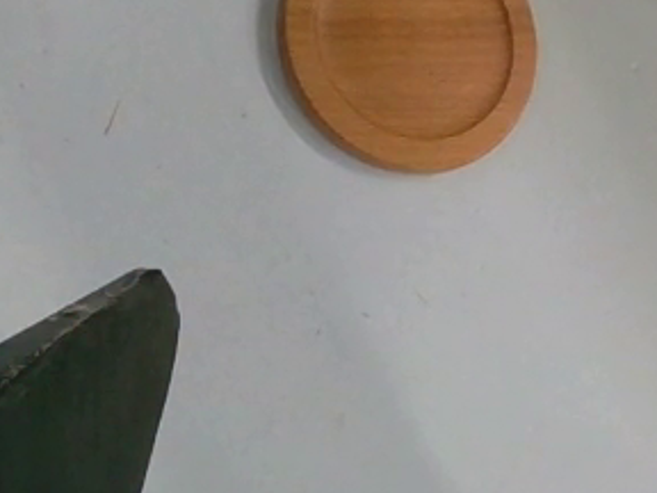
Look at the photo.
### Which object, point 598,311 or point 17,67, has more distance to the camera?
point 598,311

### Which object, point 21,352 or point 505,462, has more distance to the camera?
point 505,462

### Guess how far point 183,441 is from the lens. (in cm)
29.2

